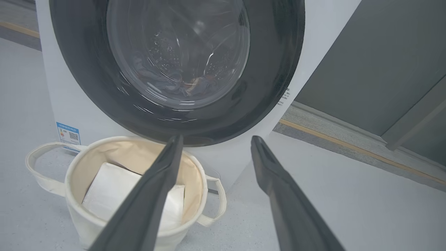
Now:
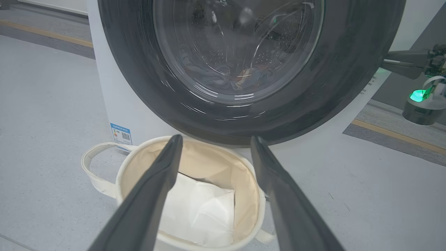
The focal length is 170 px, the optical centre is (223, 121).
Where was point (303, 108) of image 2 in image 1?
[238, 114]
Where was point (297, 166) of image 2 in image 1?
[237, 161]
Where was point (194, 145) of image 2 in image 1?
[146, 145]
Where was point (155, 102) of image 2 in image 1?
[106, 104]
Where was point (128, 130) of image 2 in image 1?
[76, 130]
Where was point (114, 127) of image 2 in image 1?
[61, 126]
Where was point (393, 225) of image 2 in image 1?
[317, 208]
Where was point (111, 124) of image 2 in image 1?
[58, 123]
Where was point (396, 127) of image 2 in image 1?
[325, 128]
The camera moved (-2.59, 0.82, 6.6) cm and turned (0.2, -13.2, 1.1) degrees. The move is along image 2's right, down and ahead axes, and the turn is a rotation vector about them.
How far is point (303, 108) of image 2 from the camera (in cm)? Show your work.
Same point in image 1: (238, 114)
Lens distortion: small
With the camera's turn undone = (238, 114) rotated by (-0.2, 13.2, -1.1) degrees = (279, 114)
Parallax in x = 279 - 303 = -24 px
Pixels from centre = 279 - 223 = 56 px
Depth = (focal length × move right - pixels from centre × move ahead) / parallax = (170 × (-2.59) - 56 × 6.6) / (-24) = (-440.3 - 369.6) / (-24) = -809.9 / (-24) = 33.7 cm
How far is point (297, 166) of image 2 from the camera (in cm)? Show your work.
Same point in image 1: (237, 161)
Lens distortion: small
With the camera's turn undone = (237, 161) rotated by (-0.2, 13.2, -1.1) degrees = (279, 163)
Parallax in x = 279 - 297 = -18 px
Pixels from centre = 279 - 223 = 56 px
Depth = (focal length × move right - pixels from centre × move ahead) / parallax = (170 × (-2.59) - 56 × 6.6) / (-18) = (-440.3 - 369.6) / (-18) = -809.9 / (-18) = 45.0 cm
